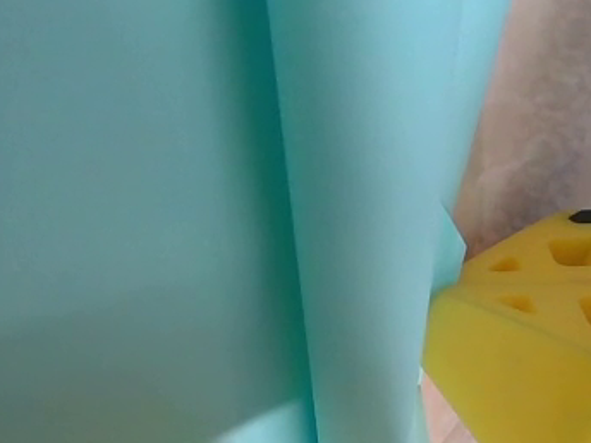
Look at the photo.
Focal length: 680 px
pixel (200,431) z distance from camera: 8.6 centimetres
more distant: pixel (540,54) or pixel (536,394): pixel (540,54)
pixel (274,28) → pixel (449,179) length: 5.2 centimetres
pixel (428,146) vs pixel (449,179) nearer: pixel (428,146)
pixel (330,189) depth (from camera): 7.8 centimetres
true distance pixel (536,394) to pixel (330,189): 4.6 centimetres
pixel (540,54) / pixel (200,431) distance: 9.2 centimetres
